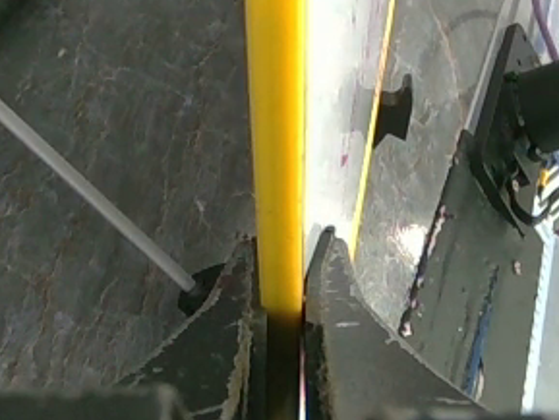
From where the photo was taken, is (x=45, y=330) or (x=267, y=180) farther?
(x=45, y=330)

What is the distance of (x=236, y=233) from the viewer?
0.294 meters

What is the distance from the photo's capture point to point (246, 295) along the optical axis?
109 mm

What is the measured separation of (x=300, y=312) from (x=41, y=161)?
0.488ft

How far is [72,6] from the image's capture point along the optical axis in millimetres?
255

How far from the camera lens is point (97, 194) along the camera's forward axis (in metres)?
0.244

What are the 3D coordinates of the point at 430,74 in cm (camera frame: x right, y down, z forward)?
(9.5, -8.5, 46.9)

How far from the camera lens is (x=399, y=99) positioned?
1.181 ft

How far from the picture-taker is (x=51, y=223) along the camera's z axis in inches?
9.05

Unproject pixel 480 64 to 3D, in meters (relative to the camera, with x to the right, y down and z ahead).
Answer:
(0.148, -0.107, 0.547)

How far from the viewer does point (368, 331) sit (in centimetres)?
9.7

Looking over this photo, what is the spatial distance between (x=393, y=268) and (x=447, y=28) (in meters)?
0.214

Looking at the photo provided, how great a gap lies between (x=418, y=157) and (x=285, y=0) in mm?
364

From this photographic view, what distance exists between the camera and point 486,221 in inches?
18.65

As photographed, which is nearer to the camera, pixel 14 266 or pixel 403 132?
pixel 14 266

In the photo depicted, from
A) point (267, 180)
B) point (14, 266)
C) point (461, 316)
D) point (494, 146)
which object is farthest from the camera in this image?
point (494, 146)

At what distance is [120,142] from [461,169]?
0.874 ft

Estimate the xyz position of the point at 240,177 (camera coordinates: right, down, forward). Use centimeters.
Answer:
(-1.5, -1.3, 30.3)

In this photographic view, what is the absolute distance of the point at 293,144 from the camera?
8.4 cm

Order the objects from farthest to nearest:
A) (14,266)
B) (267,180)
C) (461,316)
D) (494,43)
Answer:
(494,43)
(461,316)
(14,266)
(267,180)

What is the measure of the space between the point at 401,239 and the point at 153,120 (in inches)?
6.56

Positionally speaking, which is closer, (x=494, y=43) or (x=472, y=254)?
(x=472, y=254)

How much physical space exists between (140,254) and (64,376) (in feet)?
0.160
